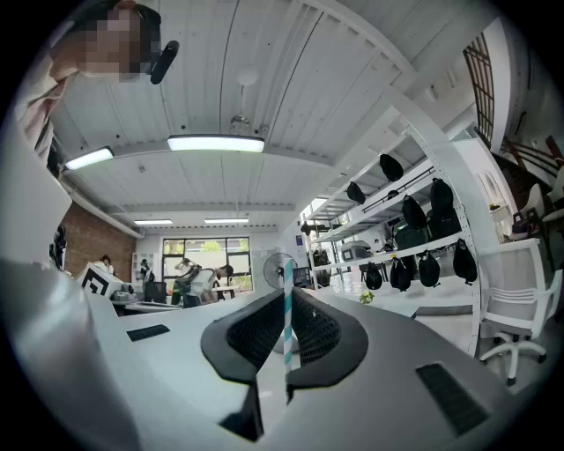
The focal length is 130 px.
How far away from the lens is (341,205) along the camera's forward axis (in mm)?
1962

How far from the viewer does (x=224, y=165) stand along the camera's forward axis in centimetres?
213.3

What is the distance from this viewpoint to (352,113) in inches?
57.28

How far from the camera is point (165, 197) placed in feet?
8.50

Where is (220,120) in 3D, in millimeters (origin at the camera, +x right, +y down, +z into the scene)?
(-842, -1363, 1382)

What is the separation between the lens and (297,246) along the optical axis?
5.51m

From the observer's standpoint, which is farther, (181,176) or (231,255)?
(231,255)

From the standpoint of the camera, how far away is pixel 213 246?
15.366 feet

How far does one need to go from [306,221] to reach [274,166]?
117.9 cm

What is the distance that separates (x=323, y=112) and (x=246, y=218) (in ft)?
10.00

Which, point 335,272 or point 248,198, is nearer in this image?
point 248,198

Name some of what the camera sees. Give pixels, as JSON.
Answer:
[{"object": "teal-and-white striped straw", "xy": [287, 305]}]

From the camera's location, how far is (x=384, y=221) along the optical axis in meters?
1.51

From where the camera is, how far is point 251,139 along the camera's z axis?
4.647 ft

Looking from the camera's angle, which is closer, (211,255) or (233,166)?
(233,166)

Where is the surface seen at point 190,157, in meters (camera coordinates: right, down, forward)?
(-1.557, -1.109, 1.795)

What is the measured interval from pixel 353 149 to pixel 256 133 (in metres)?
1.49

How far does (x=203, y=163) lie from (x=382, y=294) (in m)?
3.10
